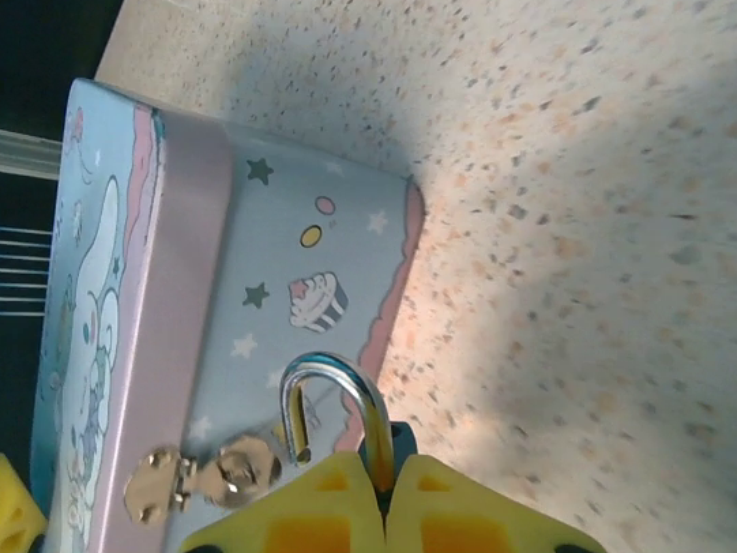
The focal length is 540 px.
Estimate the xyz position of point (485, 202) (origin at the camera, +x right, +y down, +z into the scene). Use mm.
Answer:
(30, -19, 136)

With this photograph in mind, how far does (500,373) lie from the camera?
128 mm

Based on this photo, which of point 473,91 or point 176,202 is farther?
point 473,91

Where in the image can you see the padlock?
[398, 437]

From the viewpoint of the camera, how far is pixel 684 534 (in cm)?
9.3

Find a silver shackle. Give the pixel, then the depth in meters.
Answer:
(335,367), 0.097 meters

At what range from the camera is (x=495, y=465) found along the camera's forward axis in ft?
0.418

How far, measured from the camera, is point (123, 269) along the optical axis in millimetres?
122

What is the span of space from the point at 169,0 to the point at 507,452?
385 mm

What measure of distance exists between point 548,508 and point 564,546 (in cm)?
6.0

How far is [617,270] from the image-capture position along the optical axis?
0.107 meters

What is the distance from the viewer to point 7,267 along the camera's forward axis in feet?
2.210

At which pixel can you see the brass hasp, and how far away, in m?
[202, 476], 0.134 m

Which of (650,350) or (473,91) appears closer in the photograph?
(650,350)

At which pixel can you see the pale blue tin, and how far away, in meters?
(284, 249), 0.129 meters

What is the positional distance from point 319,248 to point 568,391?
0.068 meters

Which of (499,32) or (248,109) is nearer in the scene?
(499,32)

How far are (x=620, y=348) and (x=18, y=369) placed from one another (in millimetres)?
727

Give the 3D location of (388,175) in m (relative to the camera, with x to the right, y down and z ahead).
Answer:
(0.006, -0.029, 0.151)

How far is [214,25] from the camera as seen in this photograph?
30.2 cm

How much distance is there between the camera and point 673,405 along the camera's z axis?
3.79 inches
